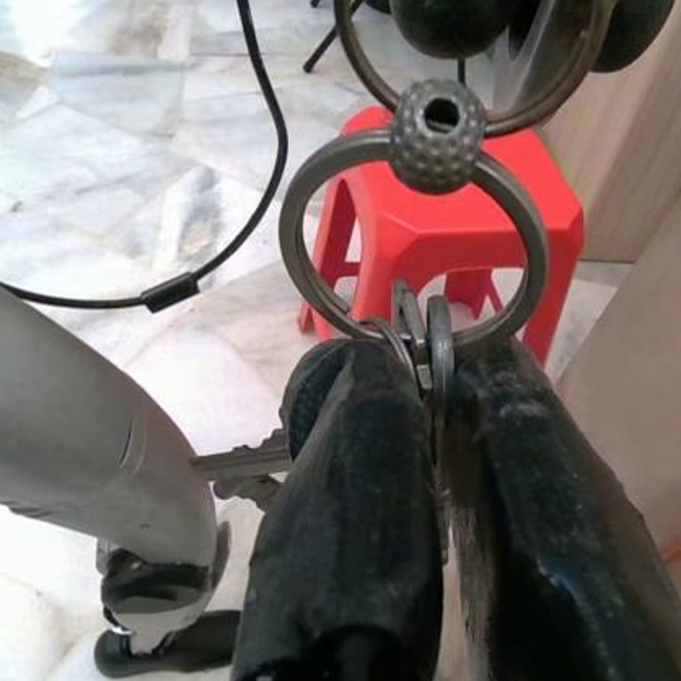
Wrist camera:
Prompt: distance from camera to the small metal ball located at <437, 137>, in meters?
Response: ~0.071 meters

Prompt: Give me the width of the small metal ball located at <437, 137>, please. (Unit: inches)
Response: ~0.4 inches

